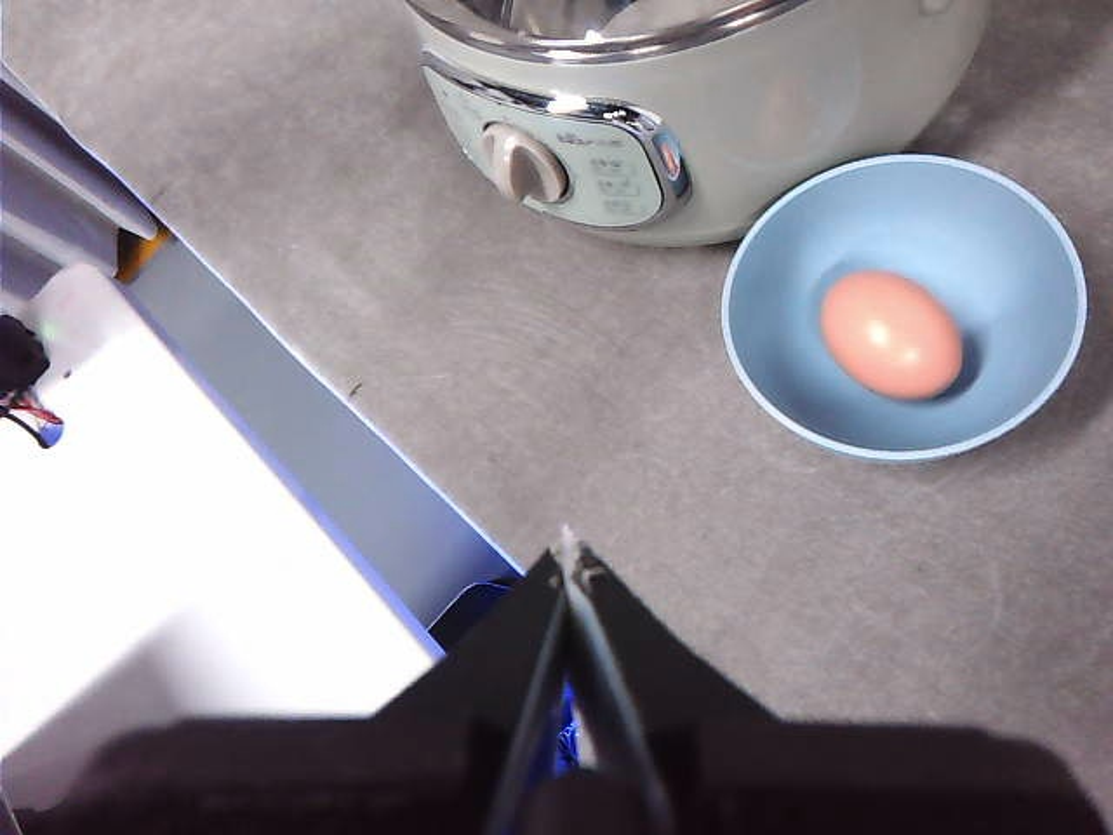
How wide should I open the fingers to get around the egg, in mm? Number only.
56

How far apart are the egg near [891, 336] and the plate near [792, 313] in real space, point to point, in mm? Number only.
46

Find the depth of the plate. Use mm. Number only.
333

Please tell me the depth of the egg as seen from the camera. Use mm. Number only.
298

